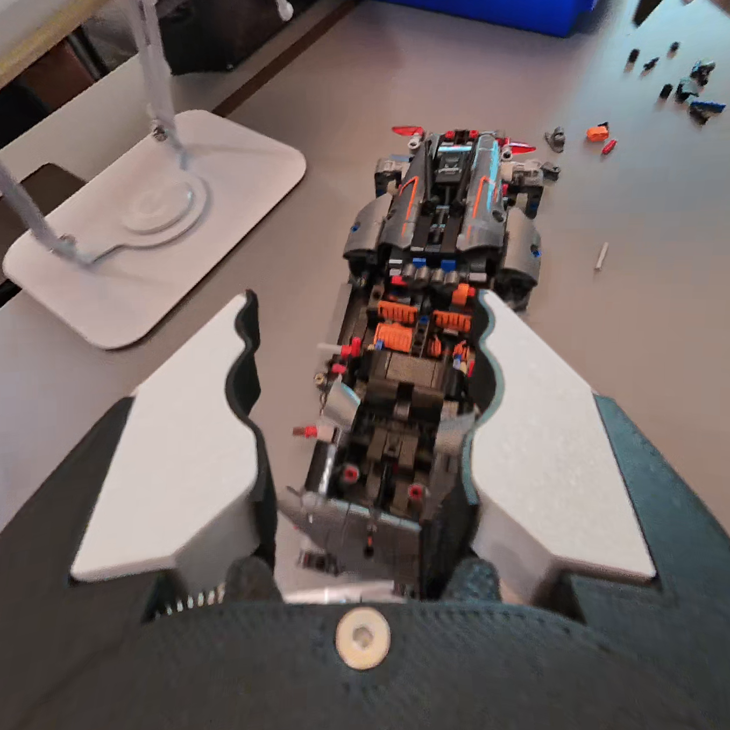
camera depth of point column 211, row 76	43 cm
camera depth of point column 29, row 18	18 cm
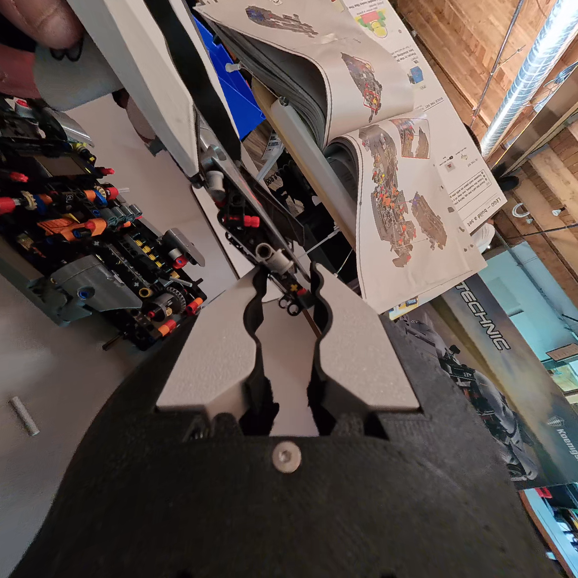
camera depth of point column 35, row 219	18 cm
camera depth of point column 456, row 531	4 cm
